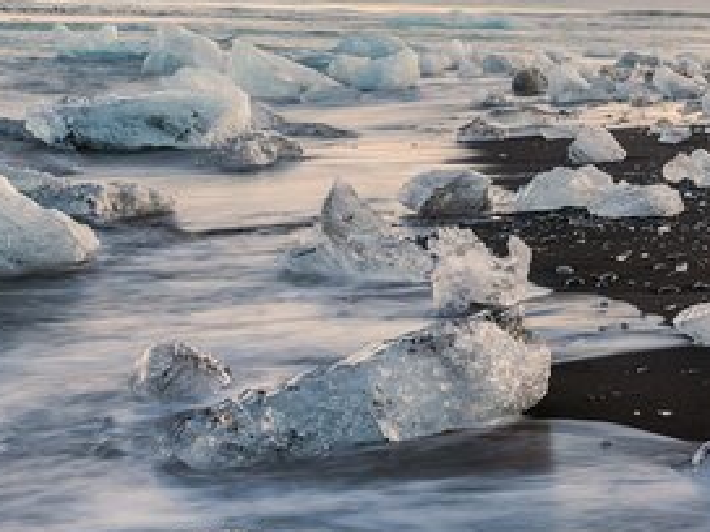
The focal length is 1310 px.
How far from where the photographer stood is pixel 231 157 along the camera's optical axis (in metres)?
10.9

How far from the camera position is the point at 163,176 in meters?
10.1

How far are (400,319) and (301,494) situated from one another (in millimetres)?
1831

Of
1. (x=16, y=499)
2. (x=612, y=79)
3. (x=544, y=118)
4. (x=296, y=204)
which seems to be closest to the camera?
(x=16, y=499)

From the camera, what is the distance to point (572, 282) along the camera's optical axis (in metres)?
5.59

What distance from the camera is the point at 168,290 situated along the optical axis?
5.89 meters

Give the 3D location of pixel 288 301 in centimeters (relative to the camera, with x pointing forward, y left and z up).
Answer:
(550, 28, -14)

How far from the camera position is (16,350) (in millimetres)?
4890

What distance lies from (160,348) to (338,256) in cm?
175

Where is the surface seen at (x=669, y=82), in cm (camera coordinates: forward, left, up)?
(1797, -434, 254)

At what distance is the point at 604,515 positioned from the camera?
296 cm

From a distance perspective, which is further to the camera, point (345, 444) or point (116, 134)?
point (116, 134)

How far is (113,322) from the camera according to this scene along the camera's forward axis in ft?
17.4

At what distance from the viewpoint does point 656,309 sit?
5.02 m

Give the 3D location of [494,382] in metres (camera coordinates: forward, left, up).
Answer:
(3.70, -0.39, -0.32)

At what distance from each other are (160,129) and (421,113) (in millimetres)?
5308

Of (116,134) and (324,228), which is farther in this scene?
(116,134)

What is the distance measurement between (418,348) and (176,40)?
696 inches

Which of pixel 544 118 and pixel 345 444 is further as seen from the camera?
pixel 544 118

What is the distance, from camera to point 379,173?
992 cm

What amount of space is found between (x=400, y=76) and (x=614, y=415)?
1735cm

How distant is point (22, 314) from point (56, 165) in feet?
19.1

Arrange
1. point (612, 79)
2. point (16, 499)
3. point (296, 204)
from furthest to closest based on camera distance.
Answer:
point (612, 79) → point (296, 204) → point (16, 499)
